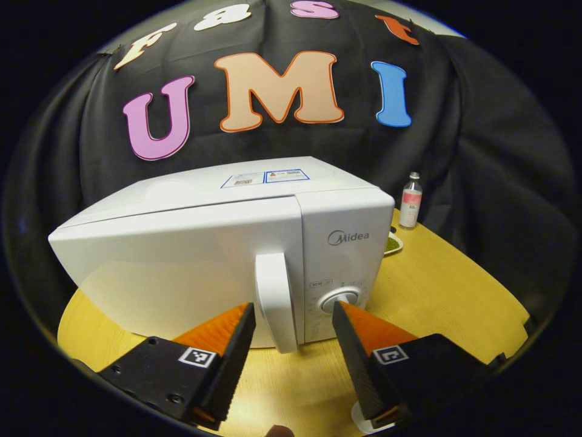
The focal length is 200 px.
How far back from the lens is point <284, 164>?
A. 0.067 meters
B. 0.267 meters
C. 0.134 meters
B. 0.267 meters
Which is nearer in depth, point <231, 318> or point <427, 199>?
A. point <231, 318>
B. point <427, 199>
A. point <231, 318>
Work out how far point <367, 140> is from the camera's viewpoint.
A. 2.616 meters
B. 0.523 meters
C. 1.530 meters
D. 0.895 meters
B. 0.523 meters
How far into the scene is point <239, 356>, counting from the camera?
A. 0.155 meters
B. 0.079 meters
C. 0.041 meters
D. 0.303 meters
B. 0.079 meters
